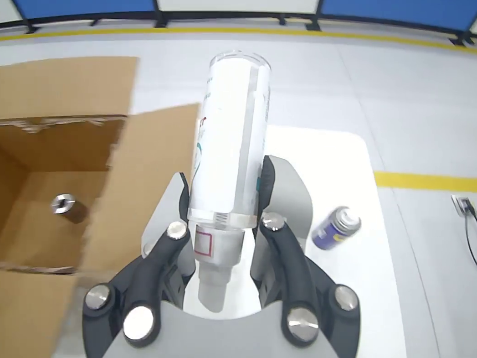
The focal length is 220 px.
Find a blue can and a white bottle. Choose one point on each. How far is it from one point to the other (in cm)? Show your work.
Blue can: at (335, 227), depth ≈ 31.2 cm
White bottle: at (234, 114), depth ≈ 11.3 cm
Offset across the image ≈ 19.1 cm
Depth offset = 31.2 - 11.3 = 19.9 cm
Distance = √(offset across the image² + depth offset²) = √(19.1² + 19.9²) = 27.6 cm
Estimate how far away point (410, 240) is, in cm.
99.8
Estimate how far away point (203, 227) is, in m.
0.11
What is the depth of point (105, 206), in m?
0.26
